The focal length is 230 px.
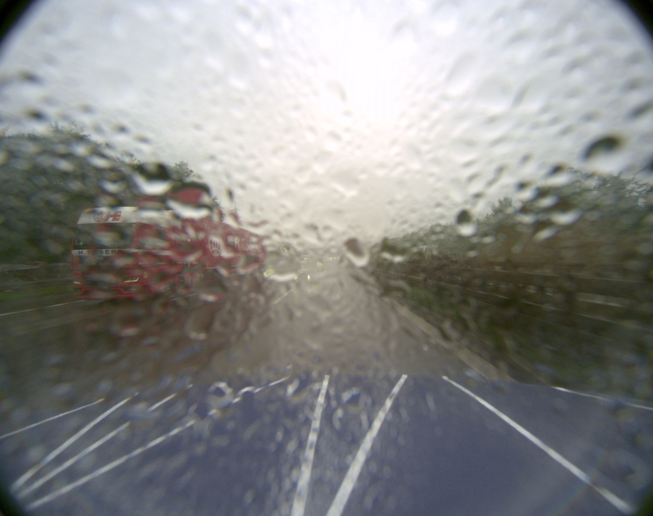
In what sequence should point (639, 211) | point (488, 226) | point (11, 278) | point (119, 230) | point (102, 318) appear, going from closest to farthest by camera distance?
point (102, 318) → point (119, 230) → point (11, 278) → point (639, 211) → point (488, 226)

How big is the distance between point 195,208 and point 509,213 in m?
51.7

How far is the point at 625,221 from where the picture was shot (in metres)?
22.3

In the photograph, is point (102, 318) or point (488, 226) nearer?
point (102, 318)

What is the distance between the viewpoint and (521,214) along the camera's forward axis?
37977 mm

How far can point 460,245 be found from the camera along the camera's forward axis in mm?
49984

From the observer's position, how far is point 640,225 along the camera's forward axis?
21097mm

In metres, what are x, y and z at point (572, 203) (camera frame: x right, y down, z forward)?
(31.57, -7.36, 29.62)

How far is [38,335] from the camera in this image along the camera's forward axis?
5607 millimetres

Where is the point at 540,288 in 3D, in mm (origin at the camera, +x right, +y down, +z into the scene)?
(3138, 412, 3385)

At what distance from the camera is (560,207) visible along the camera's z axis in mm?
29717

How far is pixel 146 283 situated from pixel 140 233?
6.21 feet

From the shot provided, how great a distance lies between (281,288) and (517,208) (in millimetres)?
47727

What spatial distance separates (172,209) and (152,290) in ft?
79.5

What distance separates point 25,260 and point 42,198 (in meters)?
8.06

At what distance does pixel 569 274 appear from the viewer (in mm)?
4141

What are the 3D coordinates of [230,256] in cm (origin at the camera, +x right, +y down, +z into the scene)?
(-662, -31, 1555)

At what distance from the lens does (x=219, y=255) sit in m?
14.0

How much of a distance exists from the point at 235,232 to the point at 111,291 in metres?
8.83

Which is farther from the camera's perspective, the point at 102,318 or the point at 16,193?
the point at 16,193

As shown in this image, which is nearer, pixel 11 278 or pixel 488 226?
pixel 11 278

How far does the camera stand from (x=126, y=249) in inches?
327

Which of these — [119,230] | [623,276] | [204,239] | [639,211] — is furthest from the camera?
[639,211]
